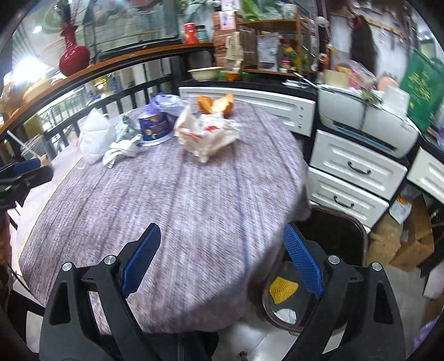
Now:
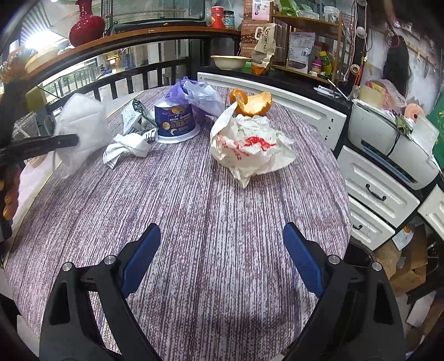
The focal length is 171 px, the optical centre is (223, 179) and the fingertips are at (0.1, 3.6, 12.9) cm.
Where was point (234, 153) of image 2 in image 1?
[192, 138]
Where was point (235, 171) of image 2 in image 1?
[195, 152]
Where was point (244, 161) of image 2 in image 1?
[200, 143]
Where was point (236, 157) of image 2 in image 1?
[194, 141]
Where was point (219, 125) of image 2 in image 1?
[180, 121]
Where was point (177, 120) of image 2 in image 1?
[156, 127]
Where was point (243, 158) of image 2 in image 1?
[199, 141]
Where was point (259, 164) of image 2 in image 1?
[210, 142]
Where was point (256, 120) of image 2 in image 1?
[213, 115]
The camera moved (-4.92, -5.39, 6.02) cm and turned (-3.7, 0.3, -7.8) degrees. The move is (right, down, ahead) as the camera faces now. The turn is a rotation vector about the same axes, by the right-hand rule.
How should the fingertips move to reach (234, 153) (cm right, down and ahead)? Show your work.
Same point in image 1: (192, 138)
Lens distortion: small
Corrected for the turn = (192, 138) rotated by (3.7, -0.3, 7.8) degrees = (197, 122)
Parallax in x = 197 − 234 = -37 px
Pixels from centre = 197 − 223 = -26 px
Depth = (focal length × move right − pixels from centre × move ahead) / parallax = (171 × (-4.92) − (-26) × 6.02) / (-37) = (-841.32 − (-156.52)) / (-37) = -684.8 / (-37) = 18.5 cm
Right of the camera = (x − centre x) × depth / focal length = (234 − 223) × 18.5 / 171 = 1.2 cm
Down from the camera = (y − centre y) × depth / focal length = (153 − 179) × 18.5 / 171 = -2.8 cm
Offset = (right, down, depth) − fingertips = (1.2, -2.8, 18.5) − (0.1, 3.6, 12.9) = (1.1, -6.4, 5.6) cm
If I closed now, would that point be between the fingertips? no
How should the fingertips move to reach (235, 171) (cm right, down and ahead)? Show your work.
Same point in image 1: (195, 152)
Lens distortion: small
Corrected for the turn = (195, 152) rotated by (3.7, -0.3, 7.8) degrees = (198, 137)
Parallax in x = 198 − 235 = -37 px
Pixels from centre = 198 − 223 = -25 px
Depth = (focal length × move right − pixels from centre × move ahead) / parallax = (171 × (-4.92) − (-25) × 6.02) / (-37) = (-841.32 − (-150.5)) / (-37) = -690.82 / (-37) = 18.7 cm
Right of the camera = (x − centre x) × depth / focal length = (235 − 223) × 18.7 / 171 = 1.3 cm
Down from the camera = (y − centre y) × depth / focal length = (171 − 179) × 18.7 / 171 = -0.9 cm
Offset = (right, down, depth) − fingertips = (1.3, -0.9, 18.7) − (0.1, 3.6, 12.9) = (1.2, -4.5, 5.8) cm
If I closed now, would that point be between the fingertips? no
